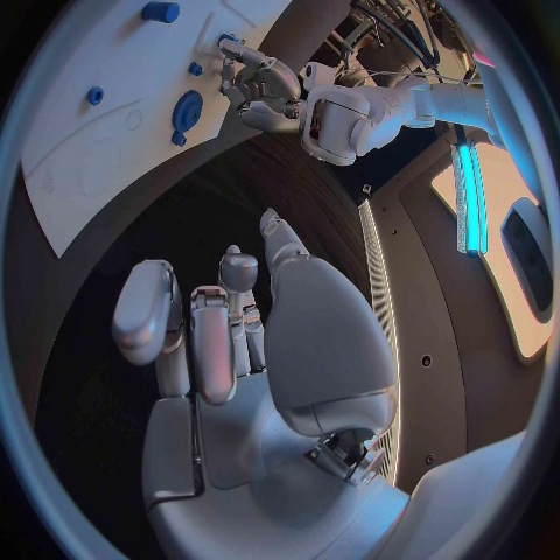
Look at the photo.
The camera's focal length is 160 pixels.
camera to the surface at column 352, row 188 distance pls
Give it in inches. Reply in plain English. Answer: From where the picture was taken, the surface at column 352, row 188 is about 104.1 in away.
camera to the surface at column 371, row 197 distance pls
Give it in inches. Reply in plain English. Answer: From where the picture was taken, the surface at column 371, row 197 is about 99.6 in away.
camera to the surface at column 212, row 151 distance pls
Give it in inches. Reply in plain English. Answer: From where the picture was taken, the surface at column 212, row 151 is about 14.9 in away.
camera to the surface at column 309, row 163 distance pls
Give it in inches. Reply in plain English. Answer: From where the picture was taken, the surface at column 309, row 163 is about 74.0 in away.
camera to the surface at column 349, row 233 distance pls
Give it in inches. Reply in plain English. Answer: From where the picture was taken, the surface at column 349, row 233 is about 73.7 in away.
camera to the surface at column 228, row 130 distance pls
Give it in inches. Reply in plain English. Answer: From where the picture was taken, the surface at column 228, row 130 is about 14.4 in away.
